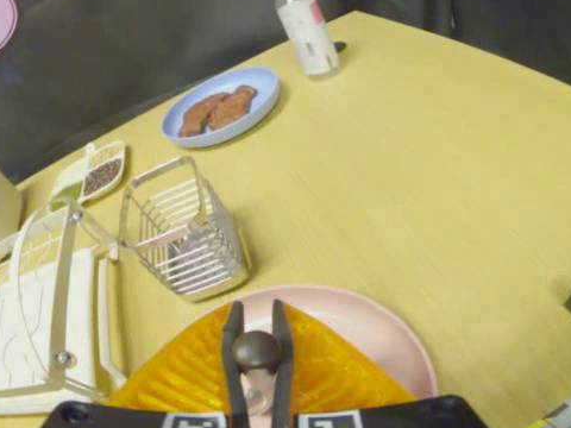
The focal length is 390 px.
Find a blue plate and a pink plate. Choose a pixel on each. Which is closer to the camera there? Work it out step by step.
Blue plate: at (259, 79), depth: about 67.0 cm
Pink plate: at (344, 310), depth: about 26.9 cm
Depths: 26.9 < 67.0
Closer to the camera: pink plate
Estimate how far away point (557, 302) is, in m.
0.201
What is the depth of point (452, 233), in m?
0.298
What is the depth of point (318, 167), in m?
0.442
